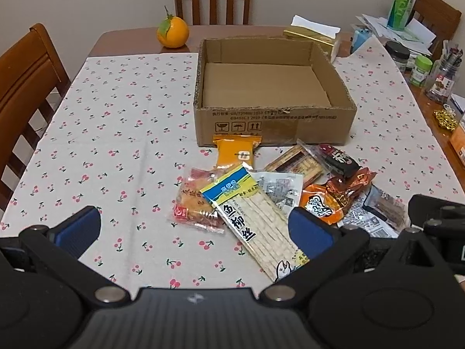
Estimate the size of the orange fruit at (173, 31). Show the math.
Actual size: about 7.8 cm
Edge pixels: (159, 25), (188, 38)
Size in pixels = sqrt((188 - 159)^2 + (38 - 25)^2) = 32 px
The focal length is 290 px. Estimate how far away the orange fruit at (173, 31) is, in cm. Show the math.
Depth = focal length * actual size / size in pixels = 290 * 7.8 / 32 = 70.7 cm
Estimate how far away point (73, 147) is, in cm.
46.7
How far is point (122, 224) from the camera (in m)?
0.363
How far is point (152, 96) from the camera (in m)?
0.558
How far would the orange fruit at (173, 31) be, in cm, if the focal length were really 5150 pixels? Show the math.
Depth = focal length * actual size / size in pixels = 5150 * 7.8 / 32 = 1255.3 cm
